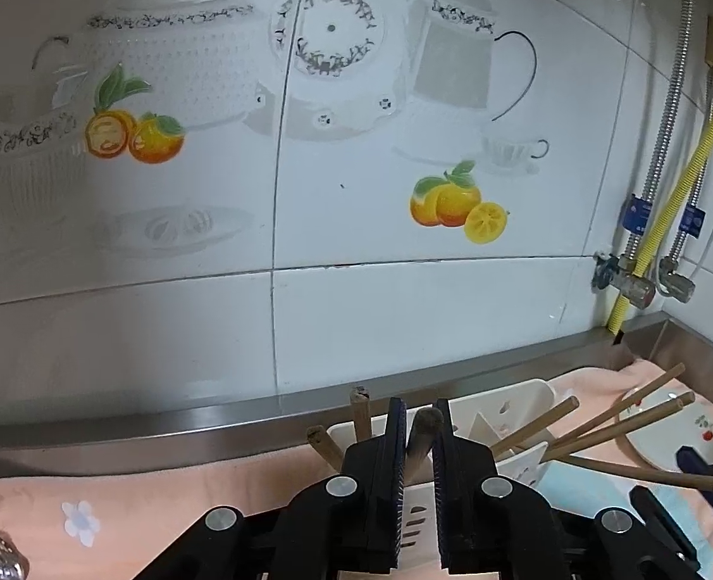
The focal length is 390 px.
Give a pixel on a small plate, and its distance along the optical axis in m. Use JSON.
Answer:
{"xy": [674, 441], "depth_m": 0.384}

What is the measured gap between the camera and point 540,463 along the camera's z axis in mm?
261

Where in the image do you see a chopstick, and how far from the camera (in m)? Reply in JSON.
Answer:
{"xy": [424, 428], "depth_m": 0.105}

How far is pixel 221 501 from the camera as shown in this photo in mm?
272

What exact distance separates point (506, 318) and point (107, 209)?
36.5 cm

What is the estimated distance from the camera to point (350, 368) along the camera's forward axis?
331mm

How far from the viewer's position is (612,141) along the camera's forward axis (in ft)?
1.08

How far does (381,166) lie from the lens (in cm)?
26.2

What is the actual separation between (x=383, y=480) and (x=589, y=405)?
0.50 metres

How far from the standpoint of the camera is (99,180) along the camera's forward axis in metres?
0.20

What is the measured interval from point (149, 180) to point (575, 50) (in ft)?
1.17

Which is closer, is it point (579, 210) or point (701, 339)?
point (579, 210)

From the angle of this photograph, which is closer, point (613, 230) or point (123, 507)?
point (123, 507)

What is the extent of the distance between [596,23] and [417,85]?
8.48 inches

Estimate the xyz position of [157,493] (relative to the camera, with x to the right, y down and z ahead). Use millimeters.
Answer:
(-169, 158, 256)

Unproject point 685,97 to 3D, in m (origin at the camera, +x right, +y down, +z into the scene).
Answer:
(0.431, -0.279, 0.340)

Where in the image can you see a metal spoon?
[0, 561]

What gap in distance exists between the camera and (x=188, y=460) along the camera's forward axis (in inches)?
10.58

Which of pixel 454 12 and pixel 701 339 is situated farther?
pixel 701 339

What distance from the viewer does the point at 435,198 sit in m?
0.29
